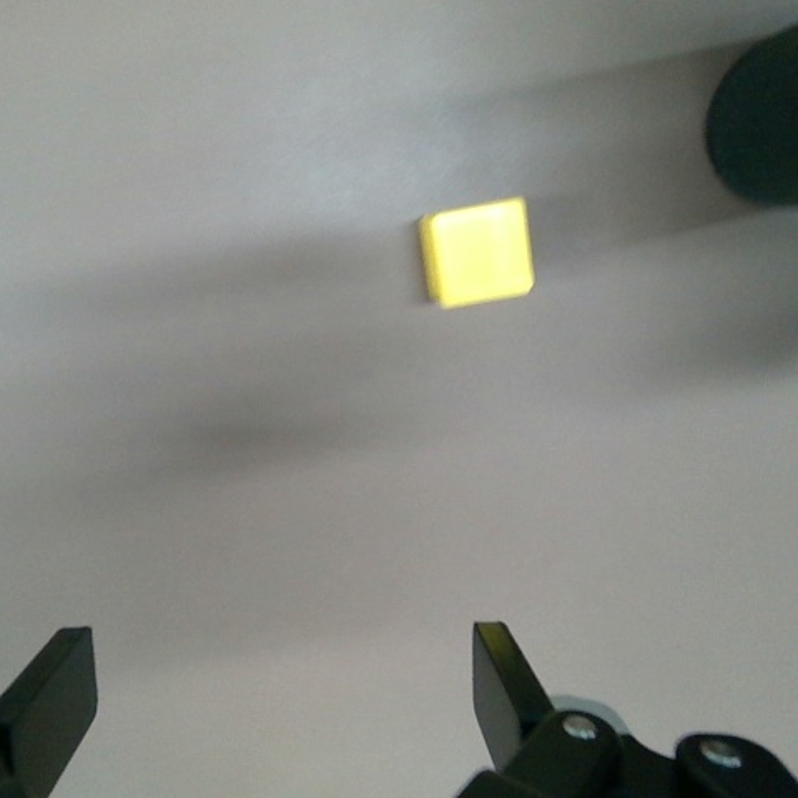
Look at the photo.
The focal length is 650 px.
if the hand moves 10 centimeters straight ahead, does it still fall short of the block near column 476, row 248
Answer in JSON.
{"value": true}

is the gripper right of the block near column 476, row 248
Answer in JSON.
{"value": false}

